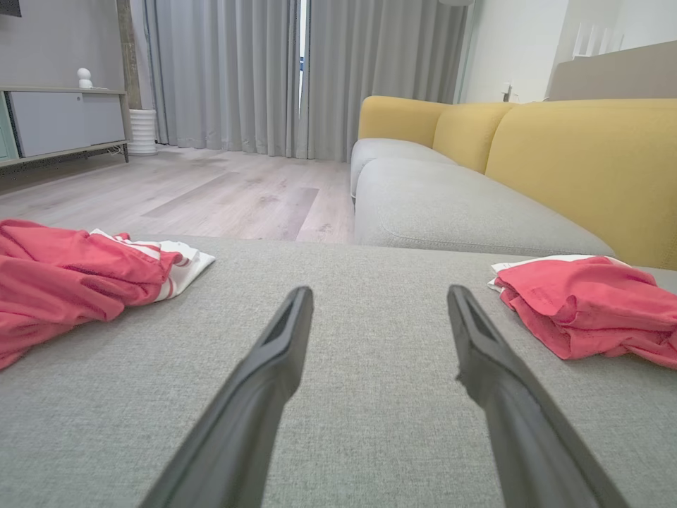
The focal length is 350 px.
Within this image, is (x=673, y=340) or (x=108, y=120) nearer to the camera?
(x=673, y=340)

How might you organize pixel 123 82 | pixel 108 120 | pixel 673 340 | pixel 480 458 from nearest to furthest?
1. pixel 480 458
2. pixel 673 340
3. pixel 108 120
4. pixel 123 82

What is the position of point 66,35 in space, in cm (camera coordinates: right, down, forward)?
(-188.9, -152.2, 255.8)

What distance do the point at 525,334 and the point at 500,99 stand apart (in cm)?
248.5

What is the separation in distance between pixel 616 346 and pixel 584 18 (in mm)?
2056

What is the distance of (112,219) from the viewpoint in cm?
164.3

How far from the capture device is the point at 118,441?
0.646ft

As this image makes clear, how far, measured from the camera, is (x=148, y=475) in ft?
0.591

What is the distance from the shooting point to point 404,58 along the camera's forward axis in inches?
134.34

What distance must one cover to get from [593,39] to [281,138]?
286.9 cm

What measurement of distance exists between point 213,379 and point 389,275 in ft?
0.701

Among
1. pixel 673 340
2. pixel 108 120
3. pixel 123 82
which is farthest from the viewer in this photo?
pixel 123 82

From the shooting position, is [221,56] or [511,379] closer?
[511,379]

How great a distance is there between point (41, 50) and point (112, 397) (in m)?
3.125

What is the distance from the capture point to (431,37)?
3333 millimetres

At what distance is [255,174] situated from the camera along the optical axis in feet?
9.185

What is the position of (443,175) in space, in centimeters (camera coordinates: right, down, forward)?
(37.1, -27.6, 118.4)

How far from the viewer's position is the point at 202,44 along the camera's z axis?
3.498m

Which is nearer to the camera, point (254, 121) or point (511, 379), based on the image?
point (511, 379)

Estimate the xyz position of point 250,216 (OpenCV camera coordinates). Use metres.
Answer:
(-0.437, -0.189, 1.812)

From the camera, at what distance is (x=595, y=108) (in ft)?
3.051

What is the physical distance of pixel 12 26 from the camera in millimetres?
2150

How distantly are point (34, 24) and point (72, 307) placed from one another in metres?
3.049
